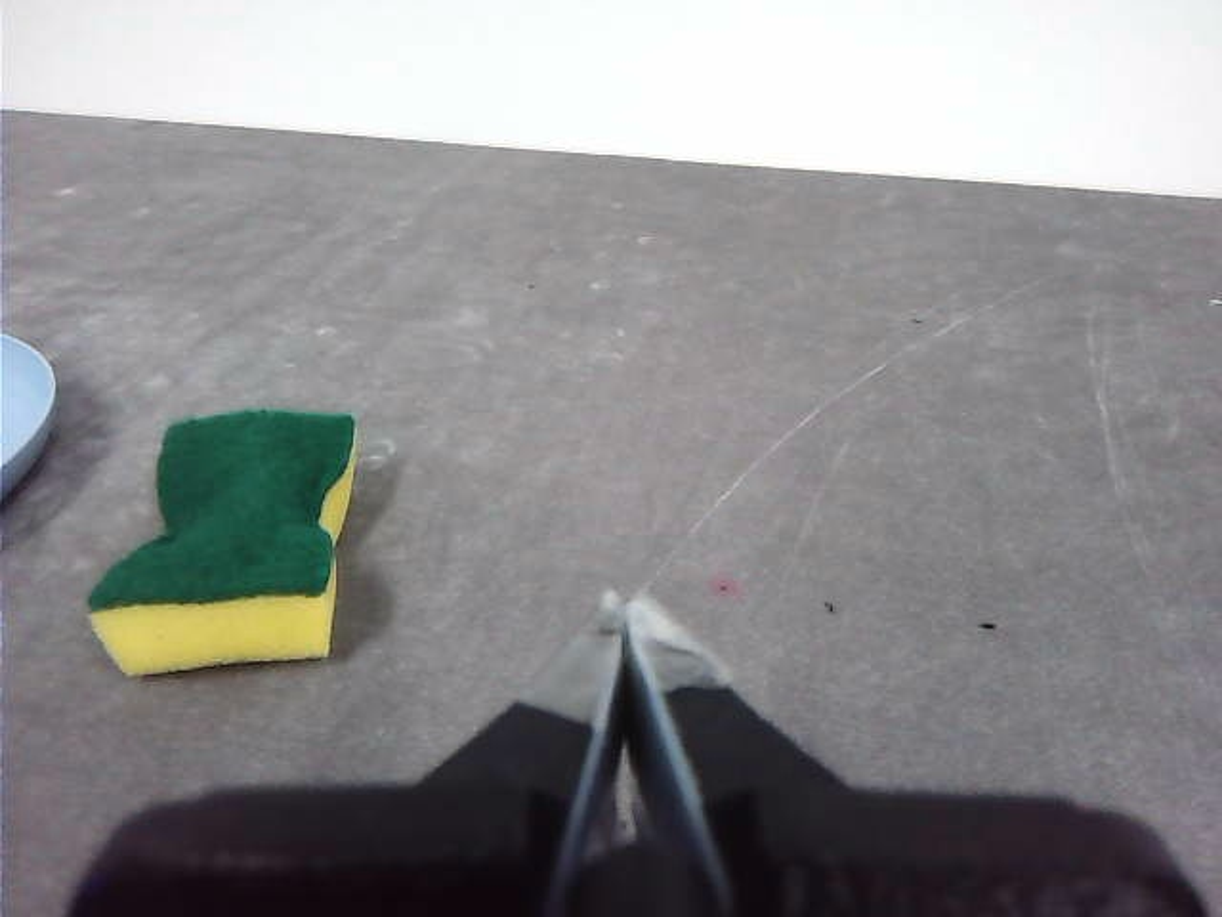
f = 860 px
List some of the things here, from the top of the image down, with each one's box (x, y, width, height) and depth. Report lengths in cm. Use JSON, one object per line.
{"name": "light blue plate", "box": [0, 334, 55, 165], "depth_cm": 37.6}
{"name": "green and yellow sponge", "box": [88, 411, 267, 263], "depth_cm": 27.9}

